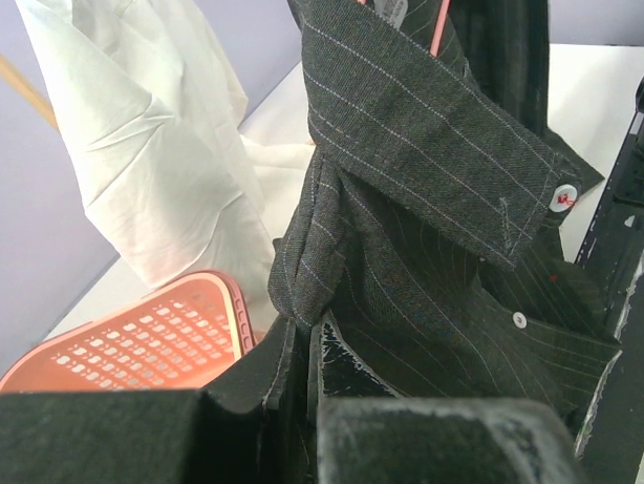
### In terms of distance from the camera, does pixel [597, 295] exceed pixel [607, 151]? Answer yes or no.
No.

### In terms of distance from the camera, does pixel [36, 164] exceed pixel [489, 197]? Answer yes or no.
Yes.

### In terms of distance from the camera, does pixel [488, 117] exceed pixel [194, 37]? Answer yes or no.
No.

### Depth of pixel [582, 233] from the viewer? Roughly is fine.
About 51 centimetres.

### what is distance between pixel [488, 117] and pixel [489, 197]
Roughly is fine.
Close to 2 centimetres.

